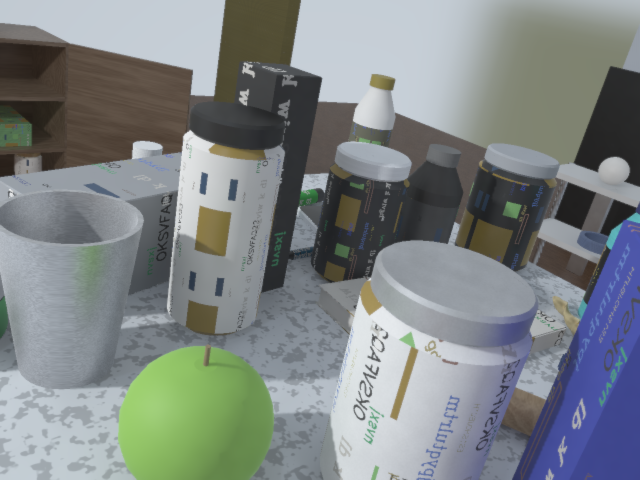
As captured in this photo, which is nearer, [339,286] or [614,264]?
[614,264]

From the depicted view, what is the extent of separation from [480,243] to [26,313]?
1.416ft

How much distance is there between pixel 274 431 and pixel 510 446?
0.146m

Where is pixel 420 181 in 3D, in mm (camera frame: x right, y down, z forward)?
(93, -54, 536)

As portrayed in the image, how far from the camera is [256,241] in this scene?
0.380 meters

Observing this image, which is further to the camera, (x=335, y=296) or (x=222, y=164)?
(x=335, y=296)

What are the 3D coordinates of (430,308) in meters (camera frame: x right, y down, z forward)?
(0.044, 0.028, 0.234)

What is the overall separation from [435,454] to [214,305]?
18.6 cm

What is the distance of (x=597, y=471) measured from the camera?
221 millimetres

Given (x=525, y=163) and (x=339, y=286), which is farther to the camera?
(x=525, y=163)

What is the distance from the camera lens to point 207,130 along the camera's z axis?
0.346 meters

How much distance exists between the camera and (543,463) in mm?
262

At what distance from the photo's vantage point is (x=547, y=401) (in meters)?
0.284

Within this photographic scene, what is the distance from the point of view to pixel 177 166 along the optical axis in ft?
1.566

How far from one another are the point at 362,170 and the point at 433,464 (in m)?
0.258

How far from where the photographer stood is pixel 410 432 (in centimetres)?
25.1

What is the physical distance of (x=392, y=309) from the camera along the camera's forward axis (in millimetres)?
246
